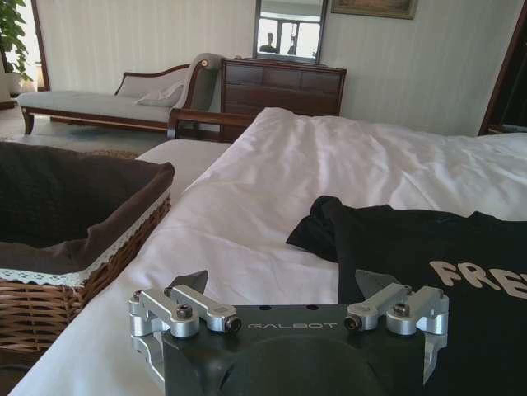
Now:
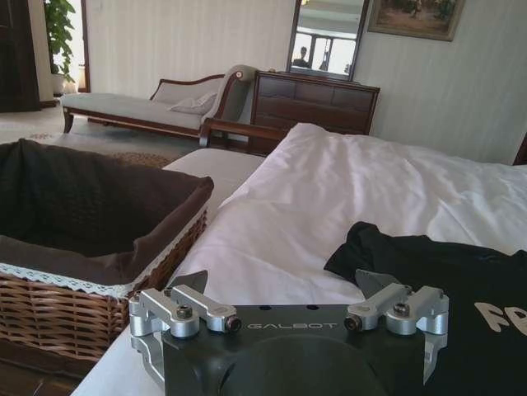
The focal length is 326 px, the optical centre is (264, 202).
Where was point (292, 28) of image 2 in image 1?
[256, 14]
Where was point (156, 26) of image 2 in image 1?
[115, 17]
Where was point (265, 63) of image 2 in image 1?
[231, 51]
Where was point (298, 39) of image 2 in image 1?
[263, 24]
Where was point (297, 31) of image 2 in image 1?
[261, 17]
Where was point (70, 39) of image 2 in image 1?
[22, 34]
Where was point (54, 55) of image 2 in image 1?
[7, 53]
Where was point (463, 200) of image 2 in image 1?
[425, 170]
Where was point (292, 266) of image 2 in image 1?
[253, 242]
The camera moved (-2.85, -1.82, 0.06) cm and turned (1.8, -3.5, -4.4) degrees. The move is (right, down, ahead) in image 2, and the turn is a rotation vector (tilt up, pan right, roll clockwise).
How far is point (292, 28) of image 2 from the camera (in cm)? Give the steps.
In image 1: (256, 14)
Lens distortion: small
With the camera's turn undone = (256, 14) rotated by (-1.8, 3.5, 4.4) degrees = (290, 28)
Parallax in x = 290 - 292 = -2 px, too small to triangulate
Depth by eye ≈ 313.5 cm
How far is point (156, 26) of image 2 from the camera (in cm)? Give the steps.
In image 1: (115, 17)
Lens distortion: small
With the camera's turn undone = (115, 17) rotated by (-1.8, 3.5, 4.4) degrees = (154, 25)
Parallax in x = 154 - 156 = -2 px, too small to triangulate
Depth by eye ≈ 338.2 cm
